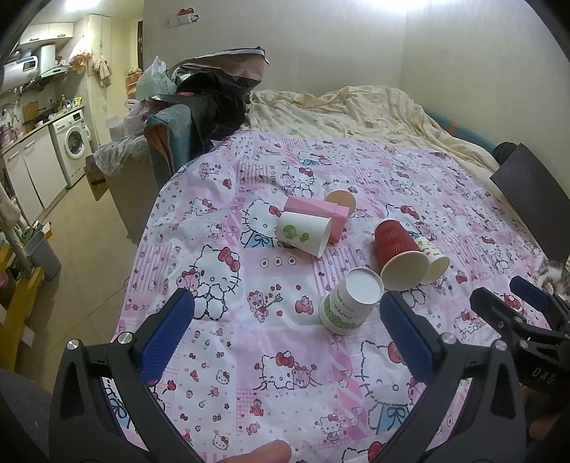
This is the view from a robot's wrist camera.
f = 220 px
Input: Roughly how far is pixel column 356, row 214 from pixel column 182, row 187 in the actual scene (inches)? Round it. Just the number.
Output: 16
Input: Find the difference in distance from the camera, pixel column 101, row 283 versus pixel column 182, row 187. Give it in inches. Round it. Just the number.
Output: 14
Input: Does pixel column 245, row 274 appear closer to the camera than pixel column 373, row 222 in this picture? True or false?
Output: True.
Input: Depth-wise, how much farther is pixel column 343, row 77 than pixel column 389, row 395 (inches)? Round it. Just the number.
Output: 47
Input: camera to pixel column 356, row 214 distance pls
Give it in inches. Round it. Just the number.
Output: 19
